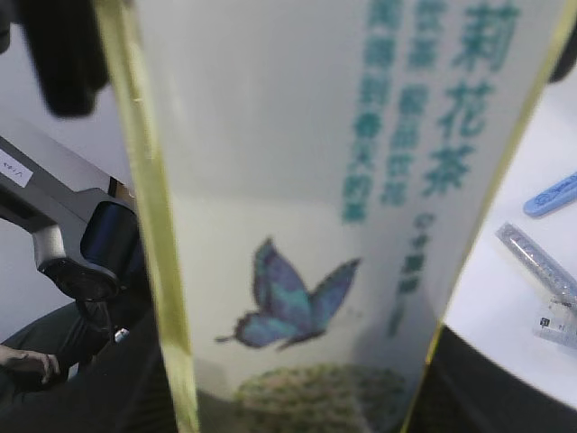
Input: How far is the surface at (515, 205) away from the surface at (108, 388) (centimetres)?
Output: roughly 37.7 centimetres
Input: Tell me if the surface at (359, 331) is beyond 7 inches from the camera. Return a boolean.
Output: false
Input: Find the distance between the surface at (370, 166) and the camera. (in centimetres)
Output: roughly 5.5 centimetres
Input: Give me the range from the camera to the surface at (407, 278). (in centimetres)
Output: roughly 6.6 centimetres
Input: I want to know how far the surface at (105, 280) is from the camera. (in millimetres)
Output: roughly 454 millimetres
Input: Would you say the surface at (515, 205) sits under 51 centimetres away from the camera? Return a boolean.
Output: true
